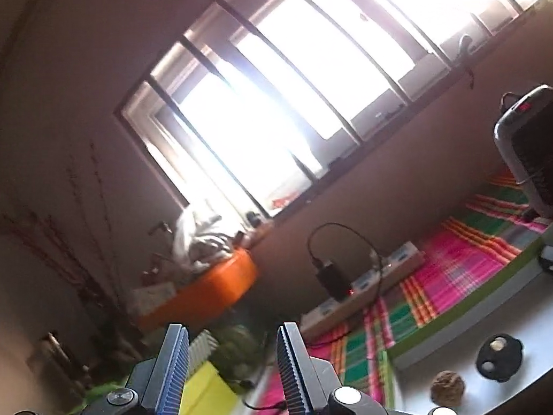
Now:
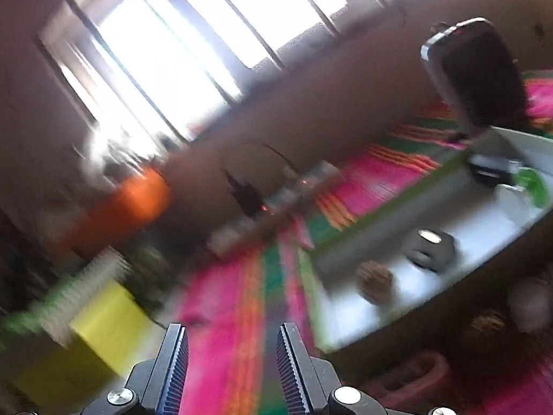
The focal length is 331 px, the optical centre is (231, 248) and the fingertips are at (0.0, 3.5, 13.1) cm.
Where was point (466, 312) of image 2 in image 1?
out of view
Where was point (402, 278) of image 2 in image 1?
[471, 388]
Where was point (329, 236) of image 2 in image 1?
[408, 330]
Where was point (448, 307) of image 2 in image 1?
out of view
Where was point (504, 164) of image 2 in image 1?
out of view
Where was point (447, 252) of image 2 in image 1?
[513, 359]
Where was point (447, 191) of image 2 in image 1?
[519, 286]
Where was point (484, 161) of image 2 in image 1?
out of view
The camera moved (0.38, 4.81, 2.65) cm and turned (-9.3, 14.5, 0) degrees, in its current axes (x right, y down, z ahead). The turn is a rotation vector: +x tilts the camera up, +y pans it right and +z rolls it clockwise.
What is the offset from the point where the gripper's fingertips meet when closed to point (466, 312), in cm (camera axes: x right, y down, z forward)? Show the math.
Same point in image 1: out of view, so can't triangulate
Depth by eye ≈ 15.6 cm
Right of the camera ≈ 13.9 cm
Down from the camera ≈ 3.8 cm
Offset = (right, down, depth) - fingertips = (13.9, 3.8, 15.6) - (0.0, 3.5, 13.1) = (13.9, 0.3, 2.5) cm
Between the fingers? no
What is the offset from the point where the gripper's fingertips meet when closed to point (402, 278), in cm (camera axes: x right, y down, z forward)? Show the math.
Same point in image 1: (471, 388)
Lens distortion: too large to triangulate
Depth by eye ≈ 23.4 cm
Right of the camera ≈ 13.5 cm
Down from the camera ≈ 2.4 cm
Offset = (right, down, depth) - fingertips = (13.5, 2.4, 23.4) - (0.0, 3.5, 13.1) = (13.5, -1.1, 10.3) cm
Between the fingers? no
